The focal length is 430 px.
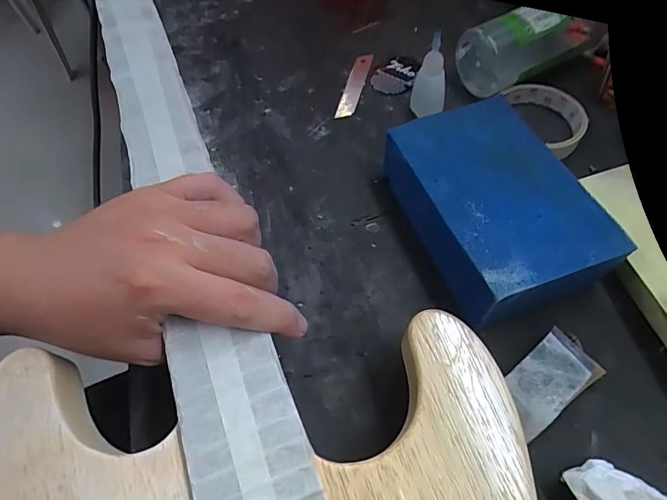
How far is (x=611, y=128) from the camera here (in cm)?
41.1

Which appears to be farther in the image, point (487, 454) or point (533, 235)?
point (533, 235)

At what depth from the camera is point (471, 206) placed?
290mm

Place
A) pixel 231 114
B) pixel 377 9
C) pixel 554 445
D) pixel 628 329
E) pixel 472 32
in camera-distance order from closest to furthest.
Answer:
pixel 554 445 → pixel 628 329 → pixel 472 32 → pixel 231 114 → pixel 377 9

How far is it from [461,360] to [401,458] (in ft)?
0.201

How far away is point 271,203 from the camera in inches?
14.59

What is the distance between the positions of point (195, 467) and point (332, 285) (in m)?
0.159

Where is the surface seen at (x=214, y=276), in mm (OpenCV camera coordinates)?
(-63, 14, 224)

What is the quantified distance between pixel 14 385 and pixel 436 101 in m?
0.384

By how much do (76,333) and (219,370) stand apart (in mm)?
82

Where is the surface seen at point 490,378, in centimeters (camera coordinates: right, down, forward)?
(8.5, 7.0, 23.1)

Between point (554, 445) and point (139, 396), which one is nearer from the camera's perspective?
point (554, 445)

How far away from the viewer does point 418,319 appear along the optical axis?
0.246m

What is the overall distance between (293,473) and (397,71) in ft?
1.302

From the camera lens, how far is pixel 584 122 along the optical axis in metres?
0.380

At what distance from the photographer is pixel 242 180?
0.383 m

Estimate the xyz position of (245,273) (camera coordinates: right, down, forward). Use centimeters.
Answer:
(-4.8, 1.3, 23.1)

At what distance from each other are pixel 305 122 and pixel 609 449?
35.6cm

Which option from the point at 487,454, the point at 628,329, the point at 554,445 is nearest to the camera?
the point at 487,454

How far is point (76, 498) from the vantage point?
0.205 m

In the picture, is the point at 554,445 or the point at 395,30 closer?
the point at 554,445

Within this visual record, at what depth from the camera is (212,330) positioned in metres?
0.234

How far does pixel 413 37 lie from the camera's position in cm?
49.4
